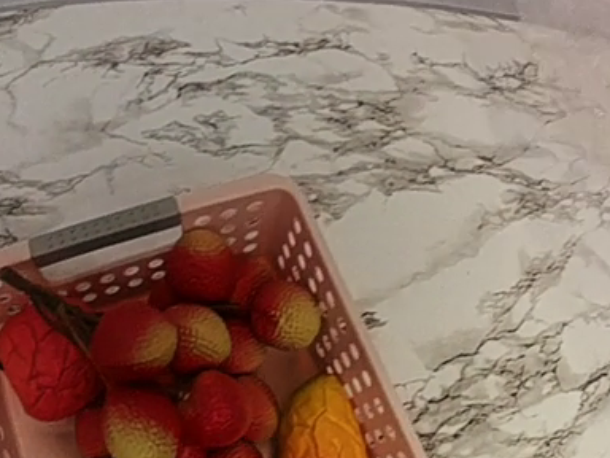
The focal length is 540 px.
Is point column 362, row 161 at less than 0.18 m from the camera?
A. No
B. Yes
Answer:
A
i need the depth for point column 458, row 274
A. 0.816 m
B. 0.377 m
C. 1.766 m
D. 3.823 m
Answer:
B
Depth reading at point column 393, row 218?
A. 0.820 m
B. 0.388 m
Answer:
B
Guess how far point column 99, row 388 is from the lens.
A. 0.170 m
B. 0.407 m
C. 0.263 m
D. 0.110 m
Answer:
C
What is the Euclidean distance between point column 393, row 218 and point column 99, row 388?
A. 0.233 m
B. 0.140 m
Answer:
A
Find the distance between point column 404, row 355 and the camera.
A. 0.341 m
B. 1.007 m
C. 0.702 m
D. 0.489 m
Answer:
A
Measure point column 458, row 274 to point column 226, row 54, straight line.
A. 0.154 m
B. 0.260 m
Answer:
B
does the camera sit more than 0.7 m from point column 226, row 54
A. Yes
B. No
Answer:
B
